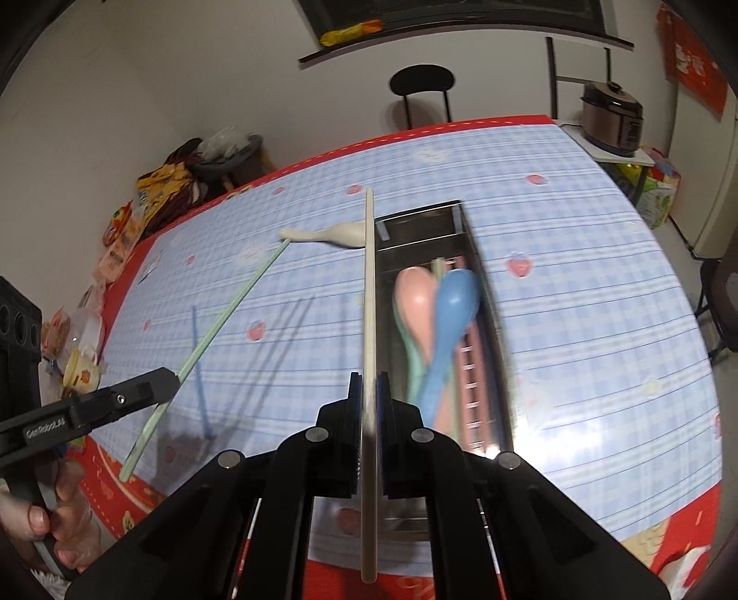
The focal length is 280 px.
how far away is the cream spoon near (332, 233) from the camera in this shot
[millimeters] 341
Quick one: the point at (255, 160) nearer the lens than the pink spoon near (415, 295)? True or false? False.
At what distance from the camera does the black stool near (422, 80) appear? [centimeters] 75.1
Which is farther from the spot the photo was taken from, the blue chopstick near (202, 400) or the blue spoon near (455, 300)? blue chopstick
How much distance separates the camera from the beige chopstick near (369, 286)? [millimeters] 146
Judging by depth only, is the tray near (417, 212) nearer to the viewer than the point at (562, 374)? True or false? False.
